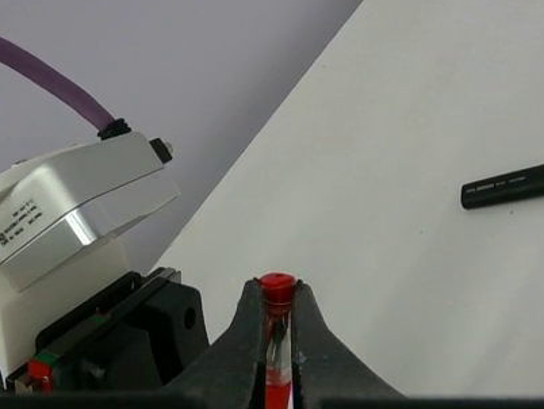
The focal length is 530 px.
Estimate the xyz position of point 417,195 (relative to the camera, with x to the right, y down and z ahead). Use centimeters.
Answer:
(13.3, -0.8, 48.1)

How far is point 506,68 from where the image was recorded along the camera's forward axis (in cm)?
50.7

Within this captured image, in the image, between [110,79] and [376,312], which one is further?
[110,79]

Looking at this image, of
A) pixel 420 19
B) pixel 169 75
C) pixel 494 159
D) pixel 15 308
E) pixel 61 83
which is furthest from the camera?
pixel 169 75

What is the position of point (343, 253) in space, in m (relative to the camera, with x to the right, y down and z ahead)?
(0.067, 0.047, 0.497)

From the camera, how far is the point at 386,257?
461mm

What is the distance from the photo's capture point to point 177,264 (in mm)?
663

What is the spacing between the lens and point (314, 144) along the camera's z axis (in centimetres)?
63.2

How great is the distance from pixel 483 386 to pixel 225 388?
318 millimetres

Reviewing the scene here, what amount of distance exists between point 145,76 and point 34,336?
0.581 m

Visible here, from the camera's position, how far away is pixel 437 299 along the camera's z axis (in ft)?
1.328

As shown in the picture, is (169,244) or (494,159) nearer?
(494,159)

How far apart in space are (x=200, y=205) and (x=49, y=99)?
0.813 feet

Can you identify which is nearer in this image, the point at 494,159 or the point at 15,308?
the point at 15,308

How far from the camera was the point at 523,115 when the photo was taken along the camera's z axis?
0.459m

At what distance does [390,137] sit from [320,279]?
0.171m

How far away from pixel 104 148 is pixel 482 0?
1.873ft

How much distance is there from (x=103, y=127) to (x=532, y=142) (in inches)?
14.93

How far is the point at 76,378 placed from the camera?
15.0cm

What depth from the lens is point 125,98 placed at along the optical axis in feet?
2.245

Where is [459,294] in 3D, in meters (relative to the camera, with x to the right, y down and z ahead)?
(0.143, 0.069, 0.396)

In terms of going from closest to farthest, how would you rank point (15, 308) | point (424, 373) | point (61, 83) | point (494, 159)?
point (15, 308) → point (61, 83) → point (424, 373) → point (494, 159)

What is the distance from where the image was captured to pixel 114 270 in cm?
19.0
